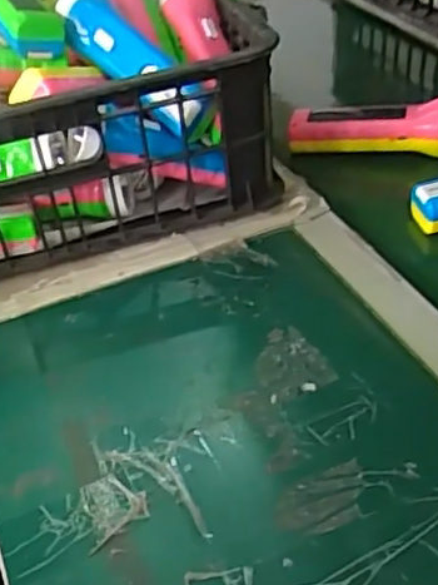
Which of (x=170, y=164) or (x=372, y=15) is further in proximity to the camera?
(x=372, y=15)

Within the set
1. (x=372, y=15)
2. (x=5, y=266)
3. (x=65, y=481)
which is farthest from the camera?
(x=372, y=15)

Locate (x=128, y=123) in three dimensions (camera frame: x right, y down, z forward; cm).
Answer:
(-7.2, -13.1, 62.0)

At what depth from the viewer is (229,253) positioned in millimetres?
632

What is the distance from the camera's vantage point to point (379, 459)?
0.444m

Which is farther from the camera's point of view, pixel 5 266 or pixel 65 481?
pixel 5 266

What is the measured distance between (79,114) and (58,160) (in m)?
0.068

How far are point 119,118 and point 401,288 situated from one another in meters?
0.255

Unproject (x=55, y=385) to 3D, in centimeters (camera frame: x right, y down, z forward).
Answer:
(-11.6, 6.6, 52.8)

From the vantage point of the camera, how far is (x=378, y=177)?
2.522 feet

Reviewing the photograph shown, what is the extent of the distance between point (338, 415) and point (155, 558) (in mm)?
150

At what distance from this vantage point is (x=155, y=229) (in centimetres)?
65.2

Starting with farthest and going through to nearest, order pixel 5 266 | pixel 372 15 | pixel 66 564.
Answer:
pixel 372 15 > pixel 5 266 > pixel 66 564

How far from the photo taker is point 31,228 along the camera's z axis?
0.629 m

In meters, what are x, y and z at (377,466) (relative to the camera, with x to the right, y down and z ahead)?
(0.095, 0.104, 0.439)

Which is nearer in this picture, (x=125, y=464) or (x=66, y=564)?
(x=66, y=564)

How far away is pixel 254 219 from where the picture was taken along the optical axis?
26.03 inches

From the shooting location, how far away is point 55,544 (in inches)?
16.38

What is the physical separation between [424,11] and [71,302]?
64.9 cm

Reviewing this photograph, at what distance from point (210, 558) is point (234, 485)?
53mm

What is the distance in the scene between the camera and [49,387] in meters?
0.527

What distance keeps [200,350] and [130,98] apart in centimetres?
19.6

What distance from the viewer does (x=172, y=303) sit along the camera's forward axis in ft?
1.921
